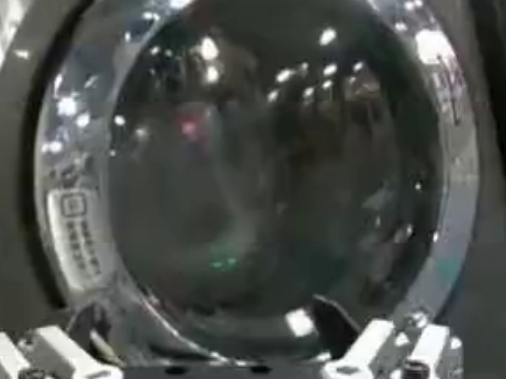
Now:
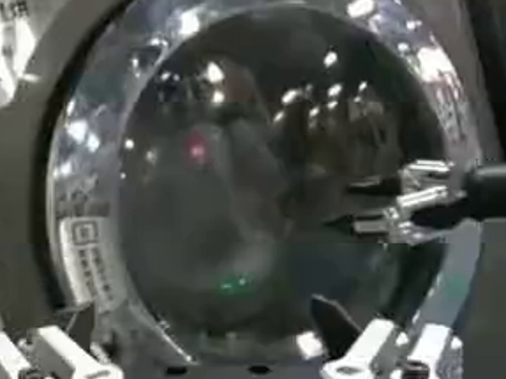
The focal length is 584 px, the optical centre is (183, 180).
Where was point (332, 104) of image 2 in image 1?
[327, 84]
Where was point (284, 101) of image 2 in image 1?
[279, 79]
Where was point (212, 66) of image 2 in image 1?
[206, 40]
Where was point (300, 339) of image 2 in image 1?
[290, 316]
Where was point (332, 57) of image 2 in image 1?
[328, 35]
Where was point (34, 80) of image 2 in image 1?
[23, 48]
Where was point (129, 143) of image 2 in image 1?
[120, 119]
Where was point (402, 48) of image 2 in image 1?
[400, 28]
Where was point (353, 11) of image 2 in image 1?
out of view
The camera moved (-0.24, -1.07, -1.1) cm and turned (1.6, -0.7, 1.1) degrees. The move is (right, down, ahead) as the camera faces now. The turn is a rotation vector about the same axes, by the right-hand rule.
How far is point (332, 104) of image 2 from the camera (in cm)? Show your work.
In image 1: (327, 84)
Lens distortion: small
With the camera's turn undone = (327, 84) rotated by (-1.6, 0.7, -1.1) degrees = (332, 98)
Disparity in y = 98 − 104 = -6 px, too small to triangulate
Estimated depth ≈ 72.8 cm
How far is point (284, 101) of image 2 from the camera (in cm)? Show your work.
In image 1: (279, 79)
Lens distortion: small
With the camera's turn undone = (279, 79) rotated by (-1.6, 0.7, -1.1) degrees = (284, 94)
Disparity in y = 94 − 101 = -7 px, too small to triangulate
Estimated depth ≈ 72.7 cm
